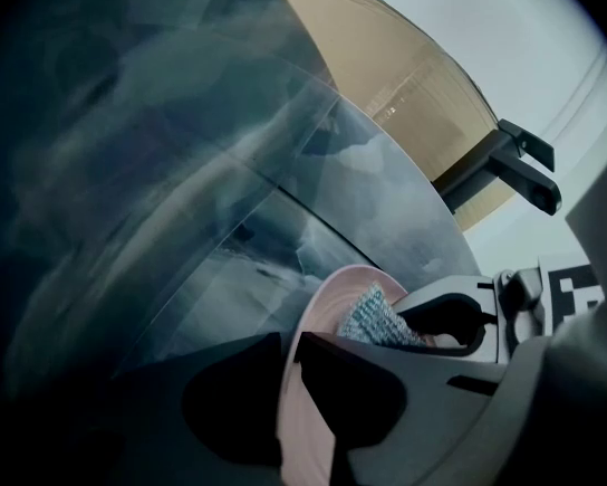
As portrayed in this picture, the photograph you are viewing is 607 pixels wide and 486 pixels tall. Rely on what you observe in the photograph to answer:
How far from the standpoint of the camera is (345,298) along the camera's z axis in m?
0.15

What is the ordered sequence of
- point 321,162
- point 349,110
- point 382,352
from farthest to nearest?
point 321,162 > point 349,110 > point 382,352

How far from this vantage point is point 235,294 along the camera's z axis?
0.338ft

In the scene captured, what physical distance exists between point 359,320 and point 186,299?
12.2 cm

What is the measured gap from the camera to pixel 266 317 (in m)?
0.11

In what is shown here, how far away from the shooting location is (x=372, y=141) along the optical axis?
157 millimetres

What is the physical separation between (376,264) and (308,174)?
16.5 cm

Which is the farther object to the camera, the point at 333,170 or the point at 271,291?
the point at 333,170

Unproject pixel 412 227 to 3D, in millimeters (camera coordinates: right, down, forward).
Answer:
(140, -21, 201)

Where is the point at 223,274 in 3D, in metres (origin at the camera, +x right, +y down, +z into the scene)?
(-0.054, 0.021, 0.105)

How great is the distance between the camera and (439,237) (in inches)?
7.79

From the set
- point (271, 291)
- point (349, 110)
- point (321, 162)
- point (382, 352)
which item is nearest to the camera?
point (382, 352)

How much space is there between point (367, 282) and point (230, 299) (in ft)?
0.41

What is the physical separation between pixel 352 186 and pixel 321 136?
6.4 cm

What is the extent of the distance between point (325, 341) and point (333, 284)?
0.05 m

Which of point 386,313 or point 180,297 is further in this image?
point 386,313

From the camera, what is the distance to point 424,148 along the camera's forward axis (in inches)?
9.65

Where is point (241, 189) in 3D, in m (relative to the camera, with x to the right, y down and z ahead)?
(-0.034, -0.030, 0.087)

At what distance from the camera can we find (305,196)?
21.4 cm

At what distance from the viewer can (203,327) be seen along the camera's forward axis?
7.8 cm

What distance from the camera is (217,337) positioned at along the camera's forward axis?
8.0cm

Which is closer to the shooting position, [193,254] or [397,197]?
[193,254]

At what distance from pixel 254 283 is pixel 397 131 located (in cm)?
32.1
